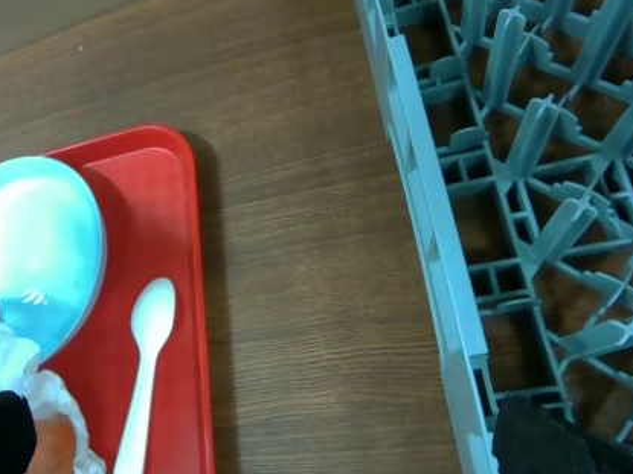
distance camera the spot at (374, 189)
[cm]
The camera is 34.0 centimeters from the spot at (374, 189).

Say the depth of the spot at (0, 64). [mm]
That's 462 millimeters.

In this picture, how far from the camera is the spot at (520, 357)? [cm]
It's about 28.9 centimeters away.

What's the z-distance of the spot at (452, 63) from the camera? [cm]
Roughly 33.6 centimeters.

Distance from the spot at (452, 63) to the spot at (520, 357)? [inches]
~7.4 inches

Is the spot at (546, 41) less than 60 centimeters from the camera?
Yes.

